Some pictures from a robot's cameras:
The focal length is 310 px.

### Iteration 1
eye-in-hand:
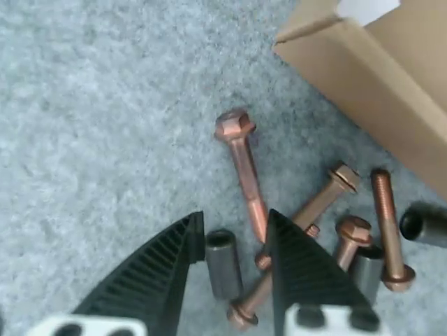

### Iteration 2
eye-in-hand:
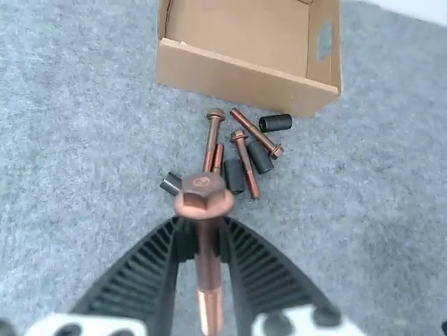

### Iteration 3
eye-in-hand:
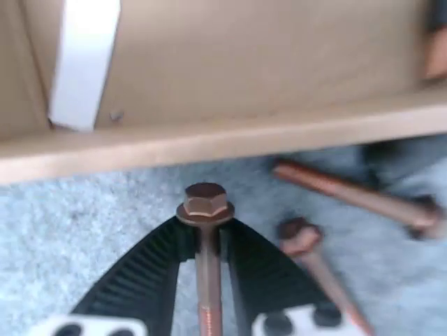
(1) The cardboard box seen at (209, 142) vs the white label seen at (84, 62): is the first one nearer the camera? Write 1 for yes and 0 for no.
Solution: 1
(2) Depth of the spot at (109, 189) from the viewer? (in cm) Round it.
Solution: 14 centimetres.
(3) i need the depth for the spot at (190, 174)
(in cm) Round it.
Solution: 14 centimetres.
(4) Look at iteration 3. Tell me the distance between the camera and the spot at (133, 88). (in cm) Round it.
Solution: 13 centimetres.
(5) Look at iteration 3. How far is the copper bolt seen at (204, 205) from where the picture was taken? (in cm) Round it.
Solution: 11 centimetres.
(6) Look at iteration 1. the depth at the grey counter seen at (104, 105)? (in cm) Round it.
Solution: 15 centimetres.
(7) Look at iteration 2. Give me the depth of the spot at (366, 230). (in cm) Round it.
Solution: 37 centimetres.
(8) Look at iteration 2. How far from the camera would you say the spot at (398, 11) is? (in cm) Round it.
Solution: 49 centimetres.
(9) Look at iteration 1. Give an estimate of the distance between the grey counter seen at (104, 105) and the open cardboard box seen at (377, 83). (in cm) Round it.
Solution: 12 centimetres.
